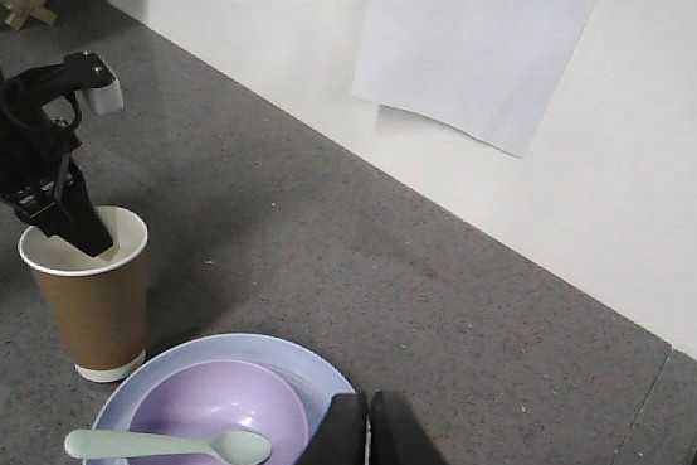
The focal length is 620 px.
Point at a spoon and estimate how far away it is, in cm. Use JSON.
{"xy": [237, 447], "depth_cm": 50.0}
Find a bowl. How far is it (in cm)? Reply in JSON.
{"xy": [217, 396], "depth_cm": 51.0}
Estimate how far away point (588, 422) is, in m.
0.584
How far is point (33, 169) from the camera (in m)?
0.406
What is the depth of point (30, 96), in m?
0.396
